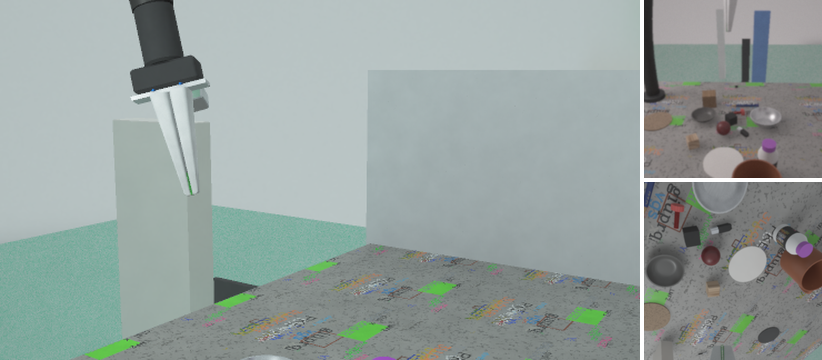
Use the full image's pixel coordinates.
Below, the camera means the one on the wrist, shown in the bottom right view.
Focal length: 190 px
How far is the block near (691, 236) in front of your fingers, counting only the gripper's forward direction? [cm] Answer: Around 24.7 cm to go.
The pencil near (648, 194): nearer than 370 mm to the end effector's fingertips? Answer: Yes.
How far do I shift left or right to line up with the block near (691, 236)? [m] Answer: I'd say 0.053 m to the left.
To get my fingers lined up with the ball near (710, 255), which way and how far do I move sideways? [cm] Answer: About 1.6 cm to the left, I think.
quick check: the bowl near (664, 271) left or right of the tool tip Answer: I'd say left.
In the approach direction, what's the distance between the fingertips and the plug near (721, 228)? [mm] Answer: About 278 mm along the axis.
